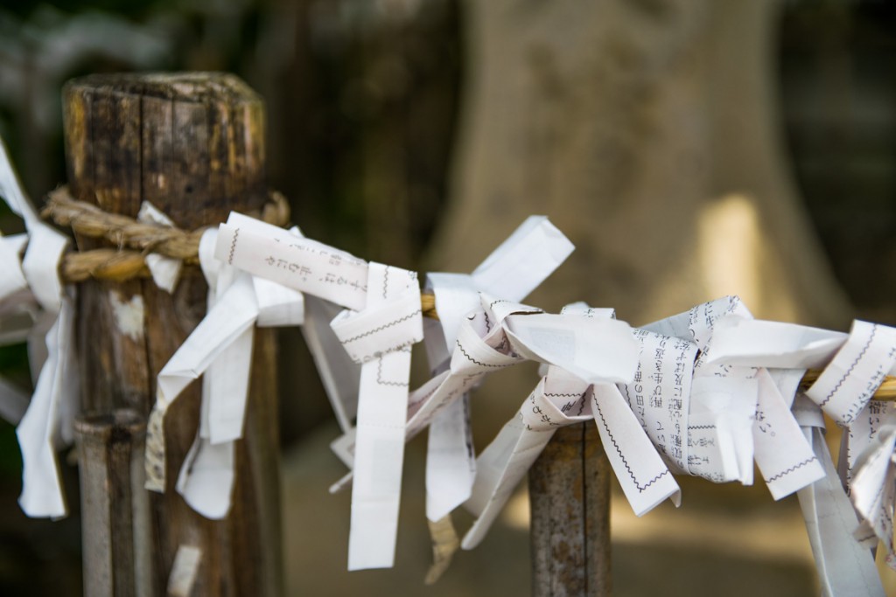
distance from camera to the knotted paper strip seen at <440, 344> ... 52.7 centimeters.
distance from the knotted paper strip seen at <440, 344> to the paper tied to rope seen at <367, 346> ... 3.3 centimeters.
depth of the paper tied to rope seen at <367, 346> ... 50.6 centimeters.
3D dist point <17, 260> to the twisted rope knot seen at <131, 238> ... 4.5 centimeters.
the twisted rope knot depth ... 52.6 centimeters.
